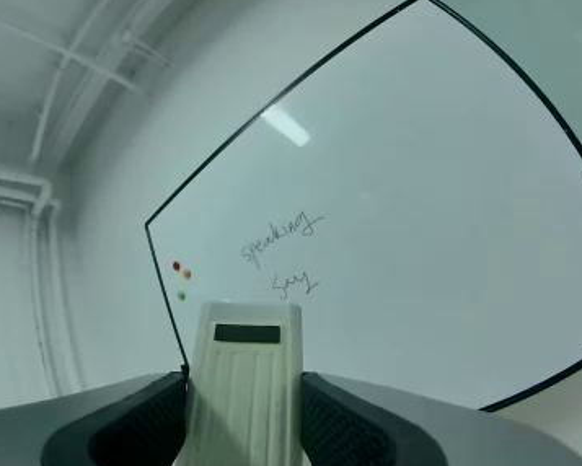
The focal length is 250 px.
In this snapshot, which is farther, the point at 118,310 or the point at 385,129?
the point at 118,310

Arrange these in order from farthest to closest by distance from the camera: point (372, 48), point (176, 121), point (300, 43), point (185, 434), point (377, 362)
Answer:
point (176, 121)
point (300, 43)
point (372, 48)
point (377, 362)
point (185, 434)

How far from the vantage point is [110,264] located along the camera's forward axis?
1.532 m

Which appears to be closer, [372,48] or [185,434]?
[185,434]

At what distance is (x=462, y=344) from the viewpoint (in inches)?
16.55

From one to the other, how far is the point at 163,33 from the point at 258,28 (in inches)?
44.30

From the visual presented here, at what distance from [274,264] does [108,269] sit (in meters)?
1.620

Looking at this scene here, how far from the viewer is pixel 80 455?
33 millimetres

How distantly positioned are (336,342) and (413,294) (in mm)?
198

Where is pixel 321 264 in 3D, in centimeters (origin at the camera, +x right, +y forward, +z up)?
(7.2, 56.9, -7.3)

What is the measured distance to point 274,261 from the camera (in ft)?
2.049

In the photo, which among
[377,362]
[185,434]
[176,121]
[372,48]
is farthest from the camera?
[176,121]

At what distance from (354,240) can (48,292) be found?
7.537 ft

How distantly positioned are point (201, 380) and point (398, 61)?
28.24 inches

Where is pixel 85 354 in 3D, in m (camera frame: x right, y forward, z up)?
(-1.641, 1.441, -0.984)

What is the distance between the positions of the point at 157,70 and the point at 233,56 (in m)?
0.824

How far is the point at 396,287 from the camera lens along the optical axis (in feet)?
1.618

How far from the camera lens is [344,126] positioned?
1.892 ft

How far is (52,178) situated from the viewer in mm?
1886

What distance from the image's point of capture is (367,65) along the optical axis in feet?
1.843

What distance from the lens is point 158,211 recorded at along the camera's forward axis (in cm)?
86.5

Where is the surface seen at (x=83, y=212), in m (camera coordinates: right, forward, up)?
(-1.930, 1.839, 0.226)

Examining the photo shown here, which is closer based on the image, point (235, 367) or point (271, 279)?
point (235, 367)
